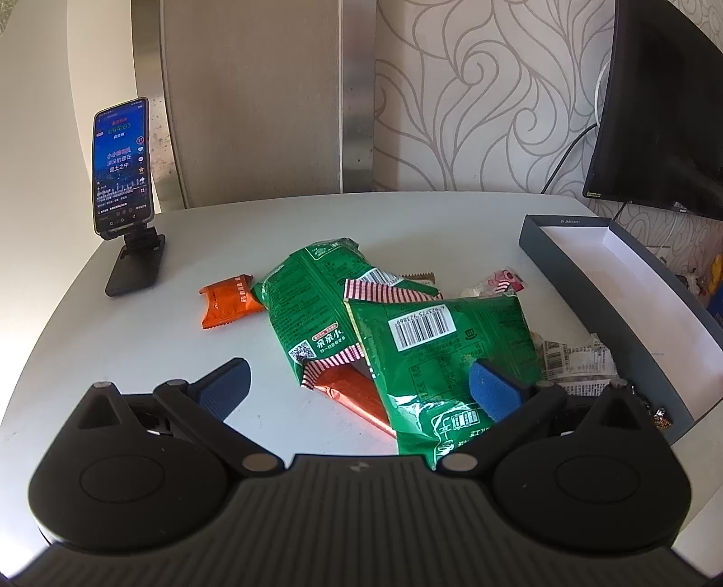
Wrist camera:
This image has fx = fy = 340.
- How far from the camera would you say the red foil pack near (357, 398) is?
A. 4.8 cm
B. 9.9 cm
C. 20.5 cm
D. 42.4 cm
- C
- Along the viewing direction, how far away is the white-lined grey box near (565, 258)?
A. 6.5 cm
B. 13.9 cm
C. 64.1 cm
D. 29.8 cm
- D
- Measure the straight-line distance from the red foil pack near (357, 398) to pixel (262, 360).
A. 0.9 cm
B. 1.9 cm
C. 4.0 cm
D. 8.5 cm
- D
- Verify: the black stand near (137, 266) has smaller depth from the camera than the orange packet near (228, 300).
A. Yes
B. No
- B
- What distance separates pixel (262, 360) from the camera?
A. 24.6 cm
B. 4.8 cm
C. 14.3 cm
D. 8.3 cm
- A
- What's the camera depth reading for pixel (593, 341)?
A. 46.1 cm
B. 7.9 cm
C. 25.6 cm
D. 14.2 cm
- C
